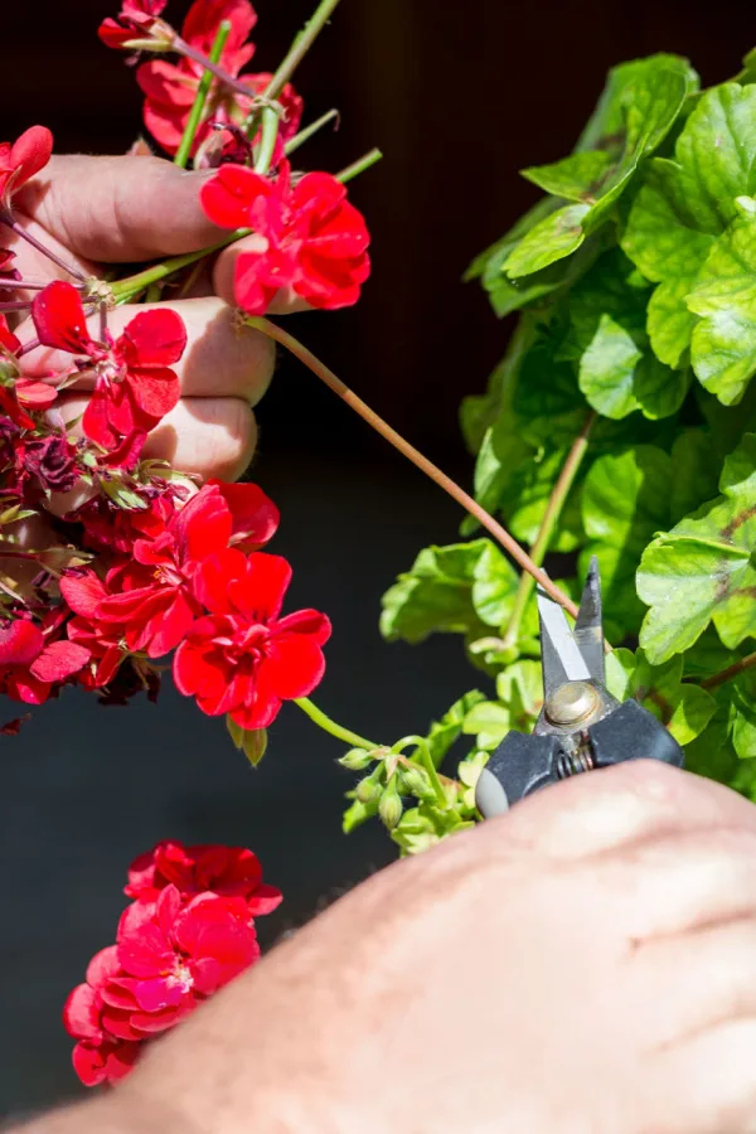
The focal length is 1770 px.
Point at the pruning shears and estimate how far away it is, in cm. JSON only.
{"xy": [571, 712], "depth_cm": 48.4}
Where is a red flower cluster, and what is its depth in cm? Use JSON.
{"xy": [166, 953], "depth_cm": 52.1}
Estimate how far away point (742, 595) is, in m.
0.486
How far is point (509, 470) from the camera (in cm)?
58.6
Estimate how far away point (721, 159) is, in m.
0.506
